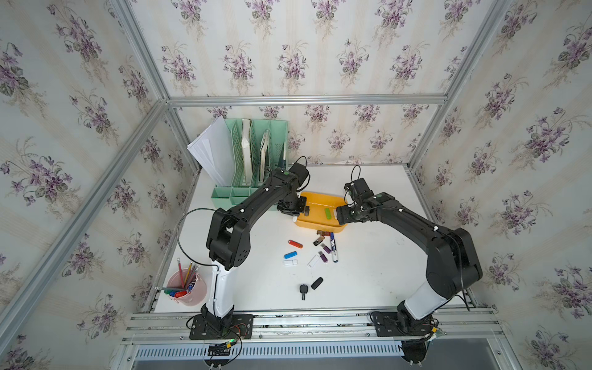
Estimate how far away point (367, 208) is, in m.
0.653
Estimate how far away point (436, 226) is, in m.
0.498
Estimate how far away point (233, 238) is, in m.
0.515
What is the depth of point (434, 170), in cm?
109.1
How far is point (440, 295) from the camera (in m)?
0.487
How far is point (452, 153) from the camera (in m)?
0.983
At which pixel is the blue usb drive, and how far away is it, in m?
(293, 254), 0.907 m
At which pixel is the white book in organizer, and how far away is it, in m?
(246, 143), 0.943 m
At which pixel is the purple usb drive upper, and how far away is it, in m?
(325, 248), 0.928 m
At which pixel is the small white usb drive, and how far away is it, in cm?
(286, 262), 88.4 cm
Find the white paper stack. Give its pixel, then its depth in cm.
(214, 147), 96.0 cm
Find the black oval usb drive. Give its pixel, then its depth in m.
(320, 280), 0.845 m
